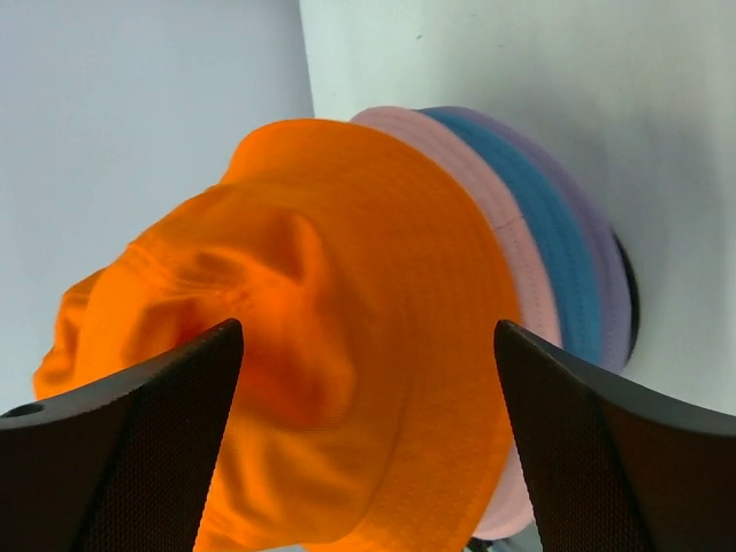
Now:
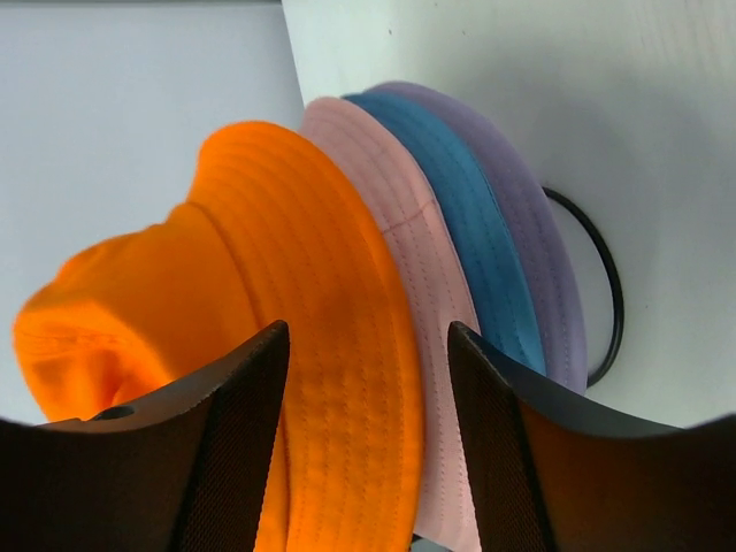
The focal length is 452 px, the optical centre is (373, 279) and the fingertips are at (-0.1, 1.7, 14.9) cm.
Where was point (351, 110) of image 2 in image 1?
[424, 123]
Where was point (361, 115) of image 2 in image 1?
[437, 129]
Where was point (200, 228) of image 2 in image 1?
[278, 204]
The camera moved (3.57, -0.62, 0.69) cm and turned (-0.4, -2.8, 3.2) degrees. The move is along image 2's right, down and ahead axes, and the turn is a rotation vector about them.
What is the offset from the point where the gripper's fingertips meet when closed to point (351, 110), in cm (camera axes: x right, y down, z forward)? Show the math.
In image 1: (424, 123)
Lens distortion: small
Corrected for the turn = (424, 123) rotated by (0.4, 2.8, -3.2) degrees = (438, 115)
Shift in x = 438 - 351 = 87 px
Pixels from centre = 438 - 373 = 65 px
Depth = (focal length * move right - pixels from centre * move ahead) / shift = (452 * 3.57 - 65 * 0.69) / 87 = (1613.64 - 44.85) / 87 = 1568.79 / 87 = 18.0 cm
Right of the camera = (x - centre x) * depth / focal length = (351 - 373) * 18.0 / 452 = -0.9 cm
Down from the camera = (y - centre y) * depth / focal length = (110 - 279) * 18.0 / 452 = -6.7 cm
From the fingertips = (right, down, depth) - fingertips = (-0.9, -6.7, 18.0) - (-0.1, 1.7, 14.9) = (-0.8, -8.4, 3.1) cm
Is that point where the fingertips would close? no
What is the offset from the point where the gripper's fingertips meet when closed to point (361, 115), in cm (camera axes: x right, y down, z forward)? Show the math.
In image 1: (437, 129)
Lens distortion: small
Corrected for the turn = (437, 129) rotated by (0.4, 2.8, -3.2) degrees = (451, 120)
Shift in x = 451 - 361 = 90 px
Pixels from centre = 451 - 373 = 78 px
Depth = (focal length * move right - pixels from centre * move ahead) / shift = (452 * 3.57 - 78 * 0.69) / 90 = (1613.64 - 53.82) / 90 = 1559.82 / 90 = 17.3 cm
Right of the camera = (x - centre x) * depth / focal length = (361 - 373) * 17.3 / 452 = -0.5 cm
Down from the camera = (y - centre y) * depth / focal length = (115 - 279) * 17.3 / 452 = -6.3 cm
From the fingertips = (right, down, depth) - fingertips = (-0.5, -6.3, 17.3) - (-0.1, 1.7, 14.9) = (-0.4, -8.0, 2.4) cm
Is that point where the fingertips would close? no
